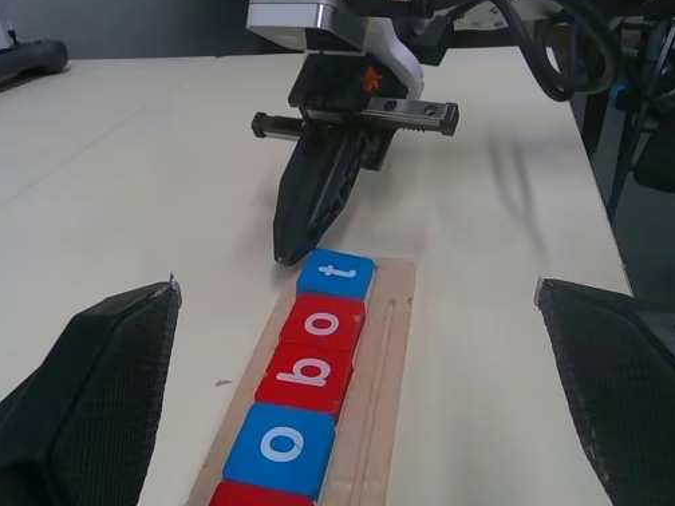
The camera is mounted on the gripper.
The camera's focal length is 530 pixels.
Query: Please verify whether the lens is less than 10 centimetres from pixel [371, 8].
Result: no
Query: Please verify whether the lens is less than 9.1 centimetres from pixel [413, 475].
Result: no
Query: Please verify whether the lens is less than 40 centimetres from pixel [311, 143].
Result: yes
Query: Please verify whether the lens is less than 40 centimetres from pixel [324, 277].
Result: yes
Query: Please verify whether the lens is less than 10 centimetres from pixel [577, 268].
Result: no
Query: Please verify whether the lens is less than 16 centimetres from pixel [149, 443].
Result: yes
